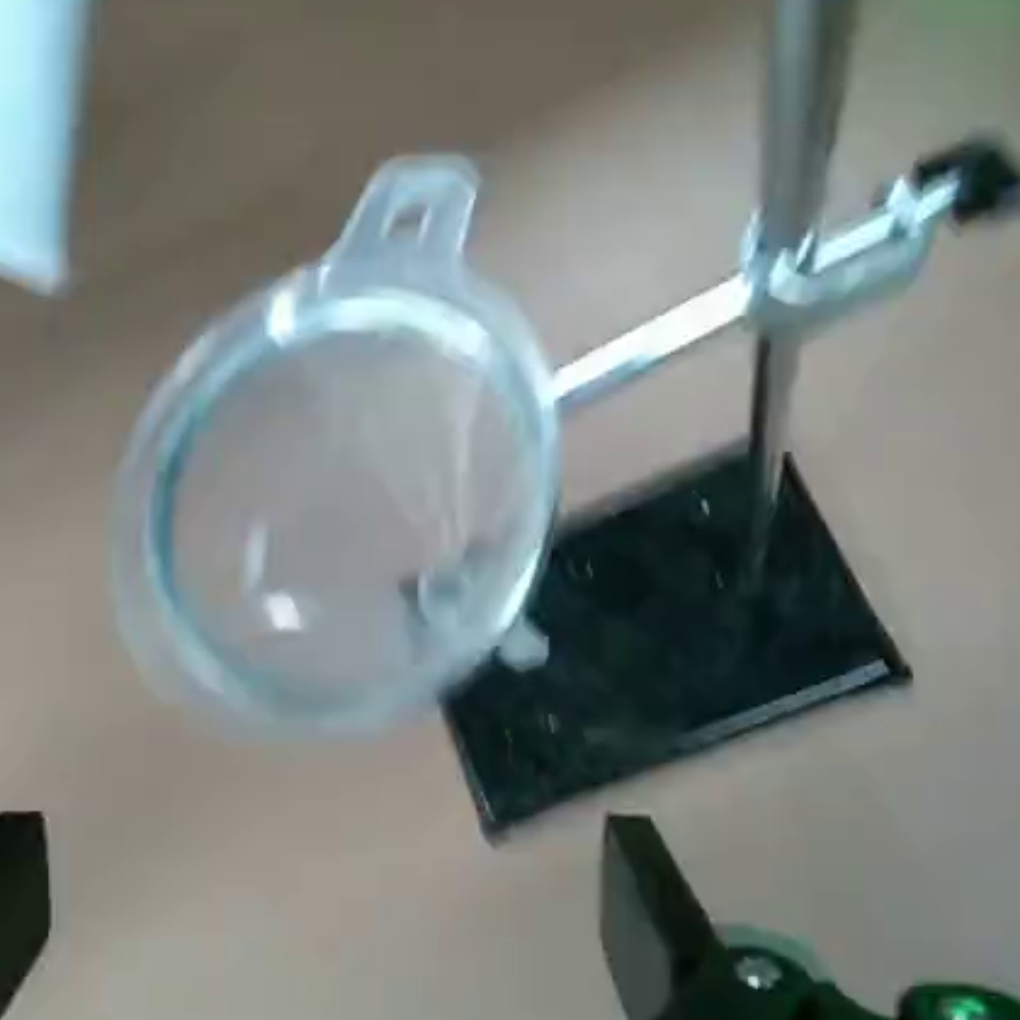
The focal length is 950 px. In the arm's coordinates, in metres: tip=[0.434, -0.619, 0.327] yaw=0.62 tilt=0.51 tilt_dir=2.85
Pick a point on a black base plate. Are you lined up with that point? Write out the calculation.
Black base plate: pixel (673, 661)
Where the gripper would land: (596, 796)
Error right in the picture ≈ 0.041 m
Error up in the picture ≈ 0.061 m
Picture right, in the arm's axes = (cos(yaw), sin(yaw)) = (cos(0.62), sin(0.62)) = (0.814, 0.581)
Picture up, in the arm's axes = (-sin(yaw), cos(yaw)) = (-0.581, 0.814)
Move = error right × picture right + error up × picture up = 0.041 × (0.814, 0.581) + 0.061 × (-0.581, 0.814) = (-0.002, 0.073) m
Goal = tip + move = (0.434, -0.619) + (-0.002, 0.073) = (0.432, -0.546) m
Length of the move = √((-0.002)² + 0.073²) = 0.073 m
Lined up (within 0.02 m)? 0.073 ≥ 0.02, so no
